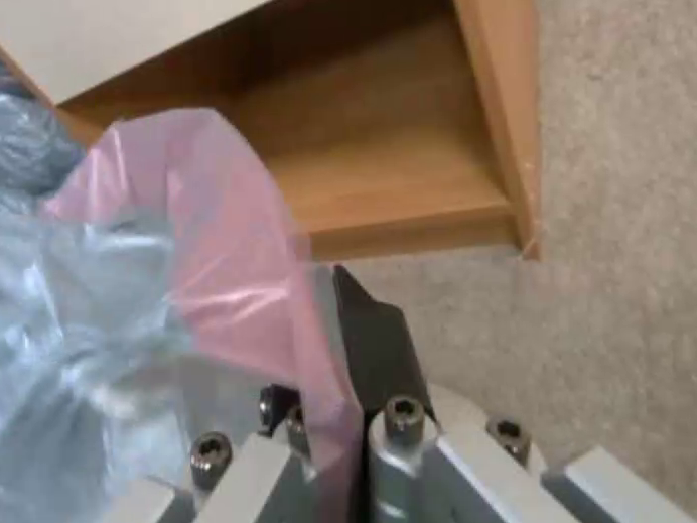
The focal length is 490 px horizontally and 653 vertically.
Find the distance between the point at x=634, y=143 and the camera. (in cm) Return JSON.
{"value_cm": 49.6}
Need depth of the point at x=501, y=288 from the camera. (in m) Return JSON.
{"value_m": 0.491}
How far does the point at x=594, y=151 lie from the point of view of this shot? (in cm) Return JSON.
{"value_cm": 50.9}
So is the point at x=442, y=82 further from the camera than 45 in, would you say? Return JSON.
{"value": false}
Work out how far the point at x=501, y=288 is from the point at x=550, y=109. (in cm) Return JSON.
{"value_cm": 17.0}
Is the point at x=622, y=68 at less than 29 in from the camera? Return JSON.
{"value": true}
